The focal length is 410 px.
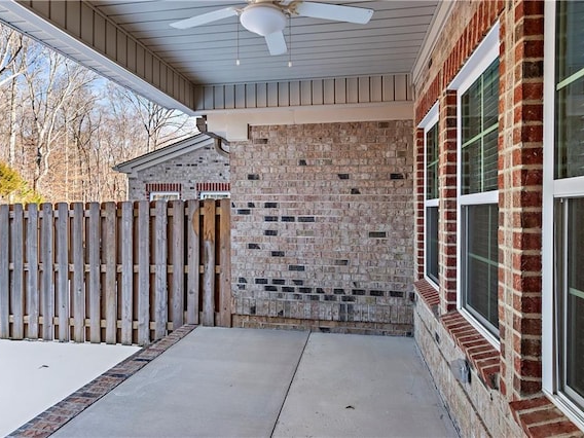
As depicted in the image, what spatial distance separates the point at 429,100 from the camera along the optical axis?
3924 mm

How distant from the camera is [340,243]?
5.14 m

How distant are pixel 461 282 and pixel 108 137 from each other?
611 inches

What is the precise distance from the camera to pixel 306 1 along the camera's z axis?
9.03 feet

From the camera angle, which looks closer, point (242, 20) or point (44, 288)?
point (242, 20)

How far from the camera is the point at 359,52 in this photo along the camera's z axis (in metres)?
4.32

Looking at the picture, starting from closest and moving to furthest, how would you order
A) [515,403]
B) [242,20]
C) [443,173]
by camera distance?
[515,403]
[242,20]
[443,173]

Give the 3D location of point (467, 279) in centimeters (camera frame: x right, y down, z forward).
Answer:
(124, 43, 296)

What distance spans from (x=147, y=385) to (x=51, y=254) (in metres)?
2.94

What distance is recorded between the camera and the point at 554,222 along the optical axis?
163 cm

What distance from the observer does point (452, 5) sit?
2.97 meters

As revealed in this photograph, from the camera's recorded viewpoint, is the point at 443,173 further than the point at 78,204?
No

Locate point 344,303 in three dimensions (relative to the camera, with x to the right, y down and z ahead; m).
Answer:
(0.65, 1.05, 5.13)

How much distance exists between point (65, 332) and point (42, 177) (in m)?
10.5

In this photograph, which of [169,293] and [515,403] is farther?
[169,293]

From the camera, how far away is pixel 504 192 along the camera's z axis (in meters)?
1.95

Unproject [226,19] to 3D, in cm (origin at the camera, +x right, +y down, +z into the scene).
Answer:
(-56, -170, 350)

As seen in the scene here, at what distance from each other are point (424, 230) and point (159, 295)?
3.36 metres

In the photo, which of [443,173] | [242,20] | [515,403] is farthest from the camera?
[443,173]

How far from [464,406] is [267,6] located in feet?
9.01

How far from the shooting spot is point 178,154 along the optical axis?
1044 cm

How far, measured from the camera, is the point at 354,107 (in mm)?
5109

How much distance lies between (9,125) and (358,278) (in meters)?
13.1
